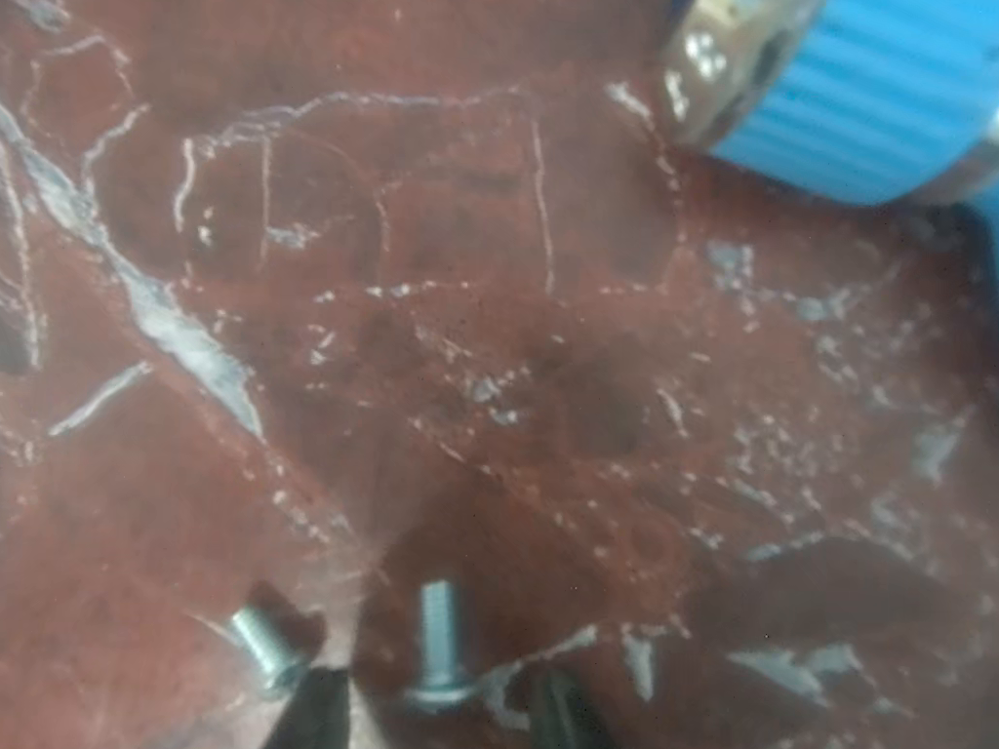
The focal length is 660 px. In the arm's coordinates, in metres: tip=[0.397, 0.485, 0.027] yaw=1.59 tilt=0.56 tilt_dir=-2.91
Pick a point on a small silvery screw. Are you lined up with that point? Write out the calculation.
Small silvery screw: pixel (442, 689)
Going straight down, the gripper lands at: (448, 677)
Error right in the image ≈ -0.001 m
Error up in the image ≈ -0.002 m
Image right, in the arm's axes = (cos(yaw), sin(yaw)) = (cos(1.59), sin(1.59)) = (-0.019, 1.000)
Image up, in the arm's axes = (-sin(yaw), cos(yaw)) = (-1.000, -0.019)
Move = error right · image right + error up · image up = -0.001 · (-0.019, 1.000) + (-0.002) · (-1.000, -0.019) = (0.002, -0.001) m
Goal = tip + move = (0.397, 0.485) + (0.002, -0.001) = (0.399, 0.484) m
Distance to move = √(0.002² + (-0.001)²) = 0.002 m
Lined up (within 0.02 m)? 0.002 < 0.02, so yes
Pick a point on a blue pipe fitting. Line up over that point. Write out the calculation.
Blue pipe fitting: pixel (923, 38)
Going straight down, the gripper lands at: (448, 677)
Error right in the image ≈ 0.049 m
Error up in the image ≈ 0.073 m
Image right, in the arm's axes = (cos(yaw), sin(yaw)) = (cos(1.59), sin(1.59)) = (-0.019, 1.000)
Image up, in the arm's axes = (-sin(yaw), cos(yaw)) = (-1.000, -0.019)
Move = error right · image right + error up · image up = 0.049 · (-0.019, 1.000) + 0.073 · (-1.000, -0.019) = (-0.074, 0.048) m
Goal = tip + move = (0.397, 0.485) + (-0.074, 0.048) = (0.323, 0.533) m
Distance to move = √((-0.074)² + 0.048²) = 0.088 m
Lined up before the move (within 0.02 m)? 0.088 ≥ 0.02, so no
